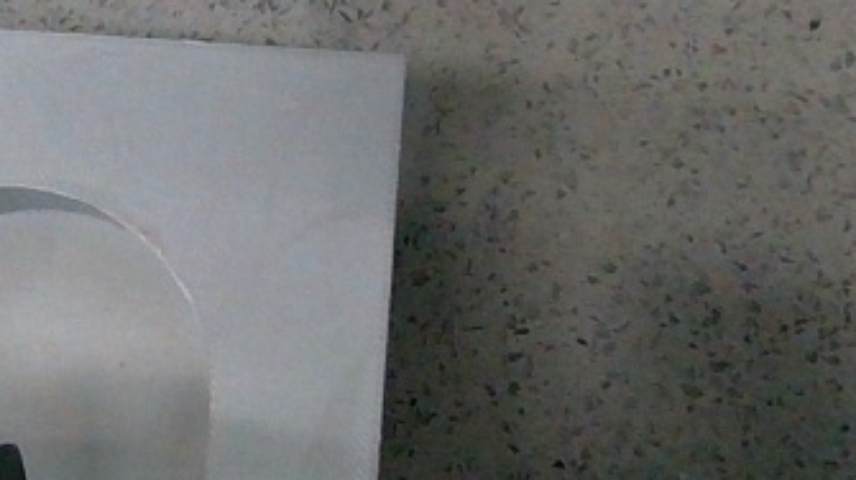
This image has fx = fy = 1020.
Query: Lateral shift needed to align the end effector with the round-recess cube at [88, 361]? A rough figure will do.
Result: left by 0.04 meters
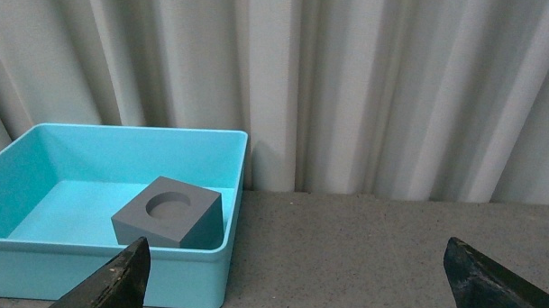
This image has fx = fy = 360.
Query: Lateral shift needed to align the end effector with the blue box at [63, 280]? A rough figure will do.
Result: left by 0.21 meters
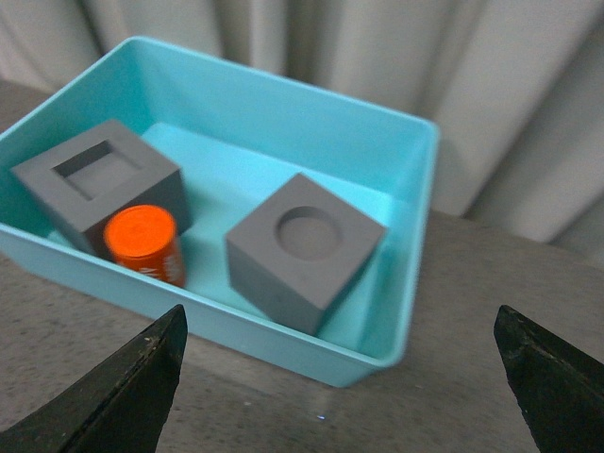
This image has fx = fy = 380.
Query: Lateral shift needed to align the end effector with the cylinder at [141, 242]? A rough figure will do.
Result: left by 0.12 meters
